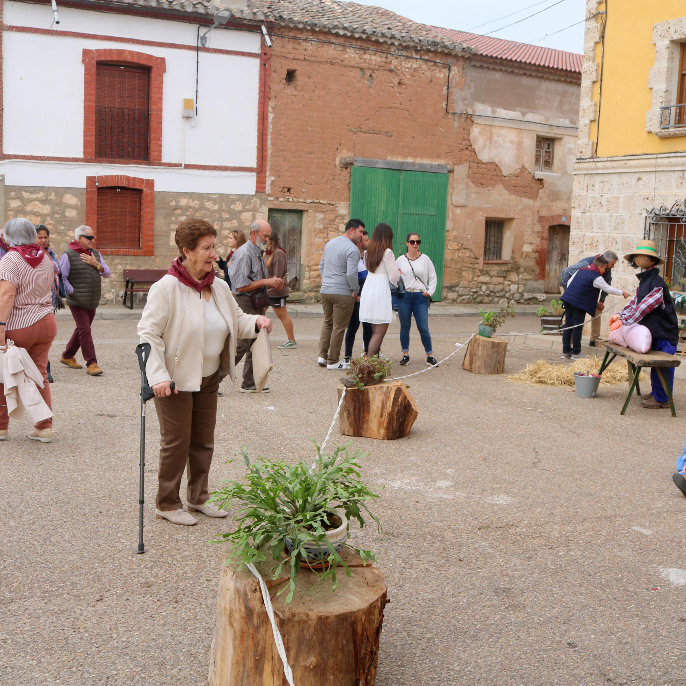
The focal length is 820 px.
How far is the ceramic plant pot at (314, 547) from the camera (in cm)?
320.7
